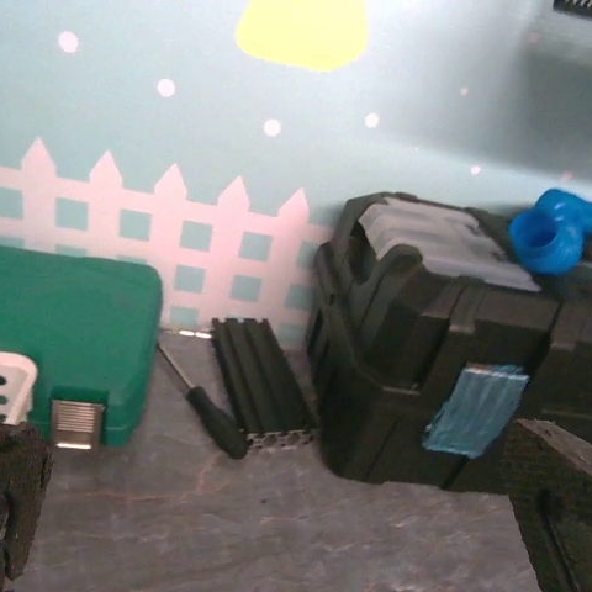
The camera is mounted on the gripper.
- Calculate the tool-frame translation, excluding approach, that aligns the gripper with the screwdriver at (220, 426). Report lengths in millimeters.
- The gripper should go 51 millimeters left and 189 millimeters down.
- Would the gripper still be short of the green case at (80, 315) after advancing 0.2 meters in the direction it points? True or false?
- true
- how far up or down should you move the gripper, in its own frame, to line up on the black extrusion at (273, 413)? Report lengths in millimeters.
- Go 189 millimeters down.
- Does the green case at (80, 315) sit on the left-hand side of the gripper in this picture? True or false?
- true
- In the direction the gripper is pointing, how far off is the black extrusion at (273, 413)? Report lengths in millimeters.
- The black extrusion at (273, 413): 254 millimeters.
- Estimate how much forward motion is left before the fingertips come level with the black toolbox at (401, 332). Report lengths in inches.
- Roughly 7.8 inches ahead of the tips.
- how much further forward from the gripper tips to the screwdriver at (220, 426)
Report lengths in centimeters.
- Around 23.7 centimeters to go.
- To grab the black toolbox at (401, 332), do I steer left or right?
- Right, I think.
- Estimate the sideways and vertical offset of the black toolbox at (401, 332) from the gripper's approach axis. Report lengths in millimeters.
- You'd move 76 millimeters right and 79 millimeters down.
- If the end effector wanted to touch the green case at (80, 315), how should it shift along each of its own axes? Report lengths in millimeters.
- In the end effector's frame, the offset from the fingertips to the green case at (80, 315) is 173 millimeters left, 116 millimeters down and 291 millimeters forward.
